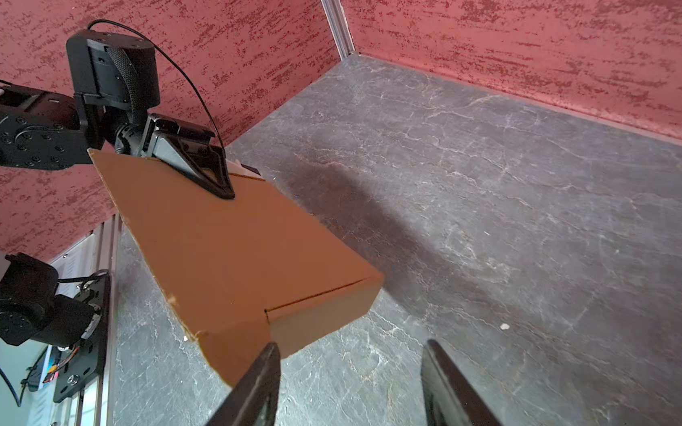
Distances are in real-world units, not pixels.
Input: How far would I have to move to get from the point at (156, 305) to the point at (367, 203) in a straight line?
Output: 14.7 in
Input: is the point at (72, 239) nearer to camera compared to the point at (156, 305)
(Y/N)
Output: N
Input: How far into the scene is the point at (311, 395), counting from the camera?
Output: 11.5 in
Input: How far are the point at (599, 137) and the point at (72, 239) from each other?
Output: 41.2 in
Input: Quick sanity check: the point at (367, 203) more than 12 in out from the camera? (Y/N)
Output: Y
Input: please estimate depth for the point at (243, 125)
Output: 29.5 in
